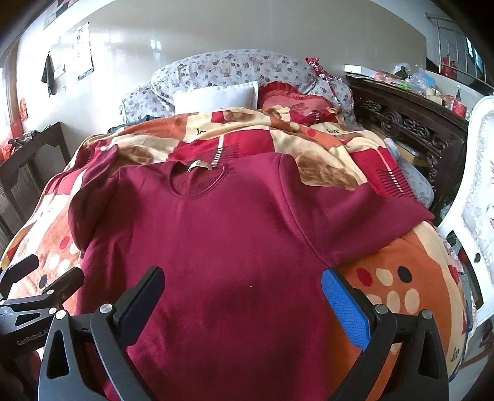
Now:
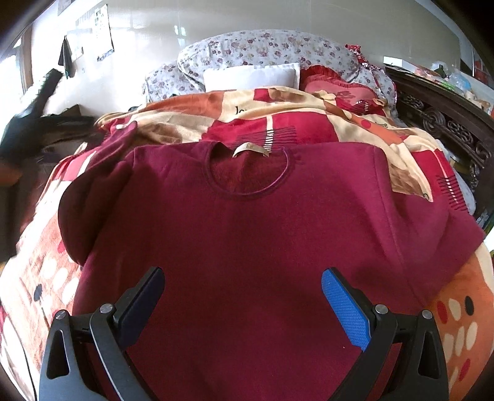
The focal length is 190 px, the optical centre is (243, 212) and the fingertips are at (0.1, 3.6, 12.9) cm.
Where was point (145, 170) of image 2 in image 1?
[127, 184]
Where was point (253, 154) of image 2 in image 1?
[200, 169]
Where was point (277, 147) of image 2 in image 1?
[221, 162]
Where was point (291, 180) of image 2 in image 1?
[222, 184]
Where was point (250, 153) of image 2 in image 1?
[198, 168]
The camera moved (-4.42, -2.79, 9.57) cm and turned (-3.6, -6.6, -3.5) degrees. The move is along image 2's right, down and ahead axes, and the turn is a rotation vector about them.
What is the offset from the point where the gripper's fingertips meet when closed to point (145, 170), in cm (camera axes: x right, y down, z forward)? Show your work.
Same point in image 1: (127, 184)
Lens distortion: too large to triangulate
Depth ≈ 21.7 cm
Right of the camera ≈ -12.6 cm
Down from the camera ≈ -5.4 cm
From the fingertips = (right, down, depth) - fingertips = (-12.6, -5.4, 21.7) - (0.1, 3.6, 12.9) = (-12.7, -9.0, 8.8) cm
Would the fingertips close on that exact spot? no
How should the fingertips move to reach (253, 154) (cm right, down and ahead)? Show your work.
Same point in image 1: (200, 169)
Lens distortion: too large to triangulate
Depth ≈ 22.1 cm
Right of the camera ≈ 1.2 cm
Down from the camera ≈ -7.0 cm
From the fingertips = (right, down, depth) - fingertips = (1.2, -7.0, 22.1) - (0.1, 3.6, 12.9) = (1.1, -10.6, 9.2) cm
Would the fingertips close on that exact spot? no
